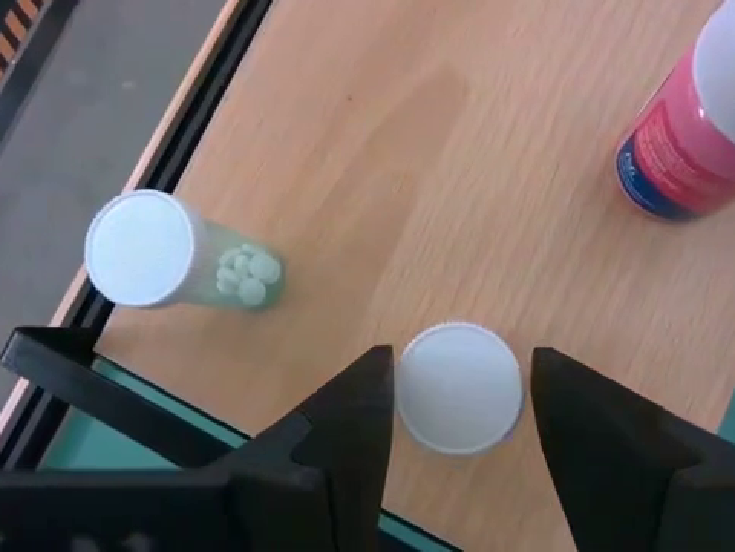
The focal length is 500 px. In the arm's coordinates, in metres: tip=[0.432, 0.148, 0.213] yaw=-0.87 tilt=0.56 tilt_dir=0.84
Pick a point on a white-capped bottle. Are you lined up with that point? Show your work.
White-capped bottle: pixel (458, 388)
Spot straight below the gripper: (465, 367)
Error right in the picture ~ -0.001 m
Error up in the picture ~ -0.004 m
Picture right, in the arm's axes = (cos(yaw), sin(yaw)) = (cos(-0.87), sin(-0.87)) = (0.645, -0.764)
Picture up, in the arm's axes = (-sin(yaw), cos(yaw)) = (0.764, 0.645)
Move = error right * picture right + error up * picture up = -0.001 * (0.645, -0.764) + (-0.004) * (0.764, 0.645) = (-0.004, -0.002) m
Target = tip + move = (0.432, 0.148) + (-0.004, -0.002) = (0.428, 0.146) m
Distance to move = sqrt((-0.004)**2 + (-0.002)**2) = 0.004 m
Lined up (within 0.02 m)? 0.004 < 0.02, so yes
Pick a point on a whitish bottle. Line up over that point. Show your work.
Whitish bottle: pixel (170, 262)
Spot straight below the gripper: (465, 367)
Error right in the picture ~ -0.065 m
Error up in the picture ~ 0.024 m
Picture right, in the arm's axes = (cos(yaw), sin(yaw)) = (cos(-0.87), sin(-0.87)) = (0.645, -0.764)
Picture up, in the arm's axes = (-sin(yaw), cos(yaw)) = (0.764, 0.645)
Move = error right * picture right + error up * picture up = -0.065 * (0.645, -0.764) + 0.024 * (0.764, 0.645) = (-0.024, 0.065) m
Target = tip + move = (0.432, 0.148) + (-0.024, 0.065) = (0.408, 0.213) m
Distance to move = sqrt((-0.024)**2 + 0.065**2) = 0.069 m
Already lined up (within 0.02 m)? 0.069 >= 0.02, so no
